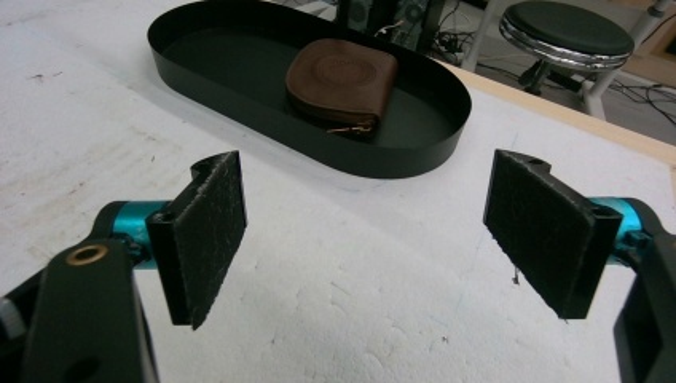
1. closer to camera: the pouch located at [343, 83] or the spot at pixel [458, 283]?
spot at pixel [458, 283]
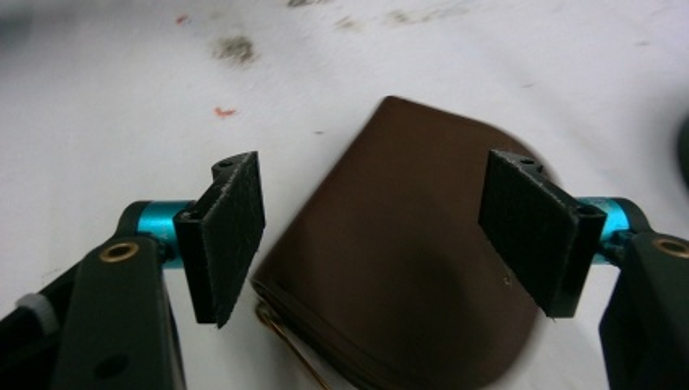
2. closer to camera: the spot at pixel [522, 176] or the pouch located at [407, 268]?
spot at pixel [522, 176]
